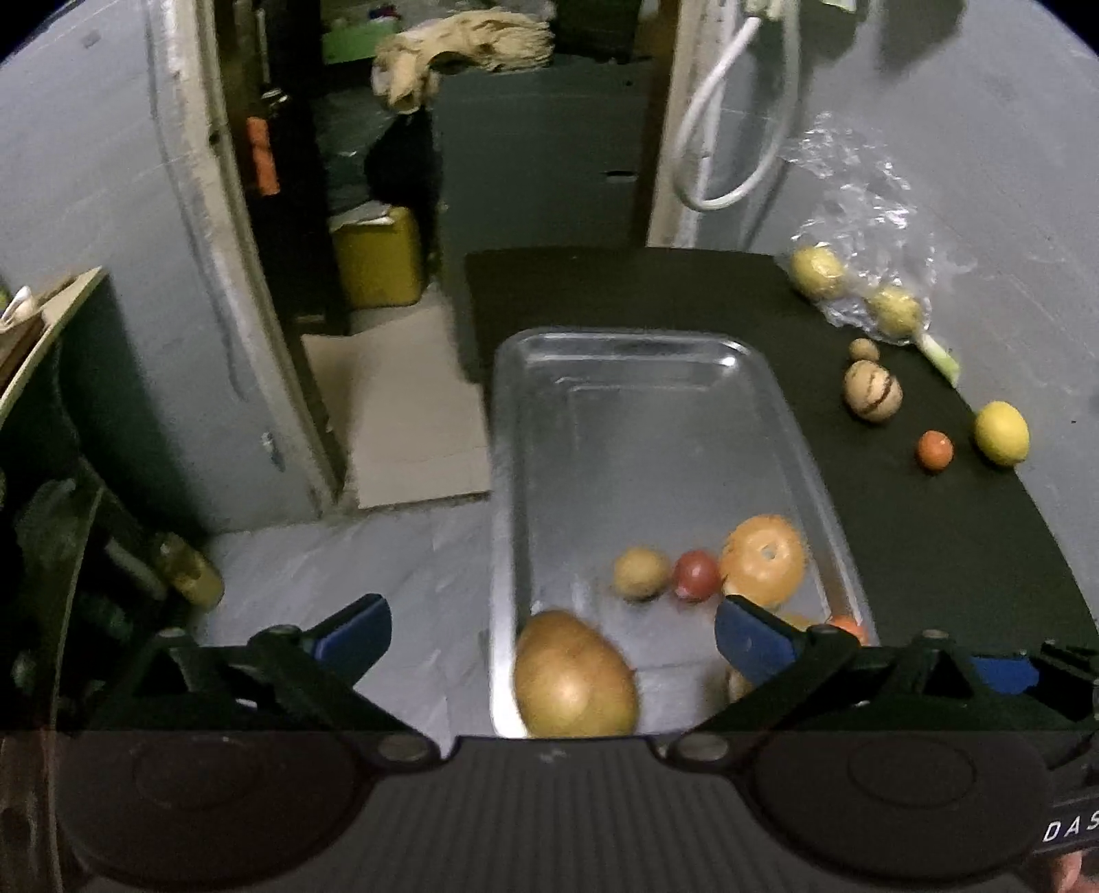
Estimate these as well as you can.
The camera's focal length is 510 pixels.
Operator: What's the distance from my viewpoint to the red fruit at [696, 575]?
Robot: Close to 250 millimeters.
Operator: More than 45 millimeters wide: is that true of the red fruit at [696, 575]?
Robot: No
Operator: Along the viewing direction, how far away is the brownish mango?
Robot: It's about 183 millimeters away.
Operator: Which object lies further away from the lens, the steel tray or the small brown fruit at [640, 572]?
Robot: The steel tray is more distant.
